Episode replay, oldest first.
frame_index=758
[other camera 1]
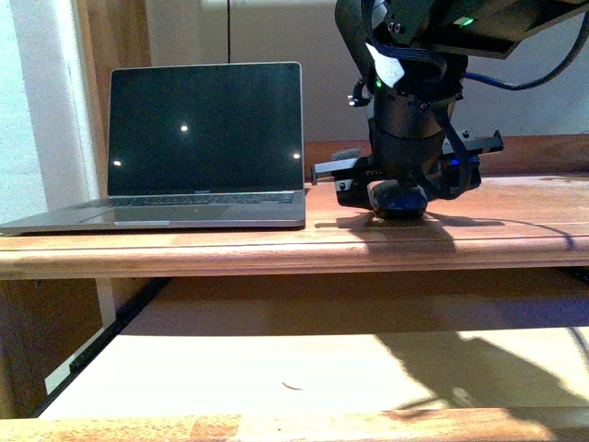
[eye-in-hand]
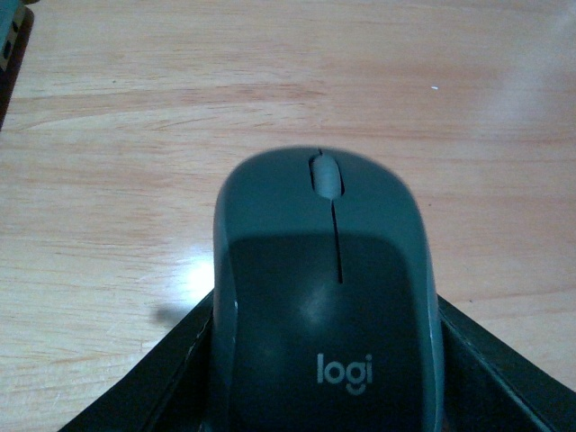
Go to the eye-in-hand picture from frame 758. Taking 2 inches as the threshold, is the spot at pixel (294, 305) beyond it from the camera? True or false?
True
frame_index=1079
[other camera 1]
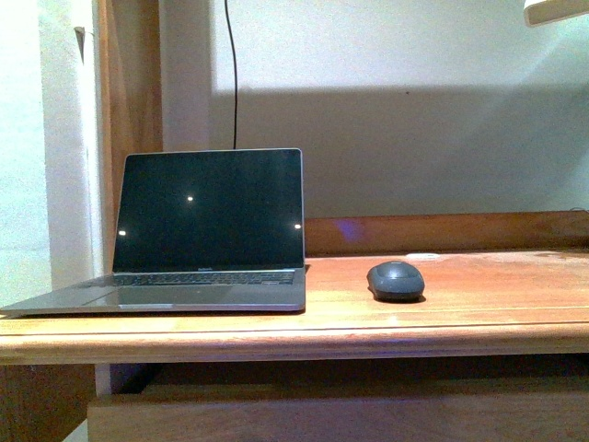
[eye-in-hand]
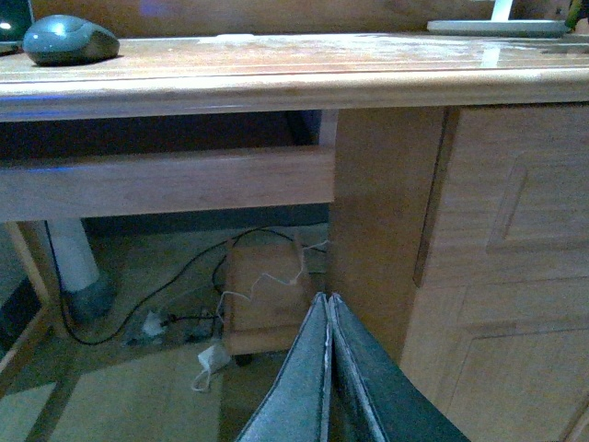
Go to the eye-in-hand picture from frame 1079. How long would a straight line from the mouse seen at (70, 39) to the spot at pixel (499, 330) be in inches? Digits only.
22.4
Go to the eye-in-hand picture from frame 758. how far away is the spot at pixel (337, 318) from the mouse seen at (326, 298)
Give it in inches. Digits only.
0.2
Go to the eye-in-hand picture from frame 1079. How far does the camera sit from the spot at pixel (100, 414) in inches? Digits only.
33.6
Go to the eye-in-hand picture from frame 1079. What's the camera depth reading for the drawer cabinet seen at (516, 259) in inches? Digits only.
15.8
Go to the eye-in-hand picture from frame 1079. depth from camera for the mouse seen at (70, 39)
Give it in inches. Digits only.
12.9
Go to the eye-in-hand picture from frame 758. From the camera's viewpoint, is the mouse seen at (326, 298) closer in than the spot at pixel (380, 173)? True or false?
True
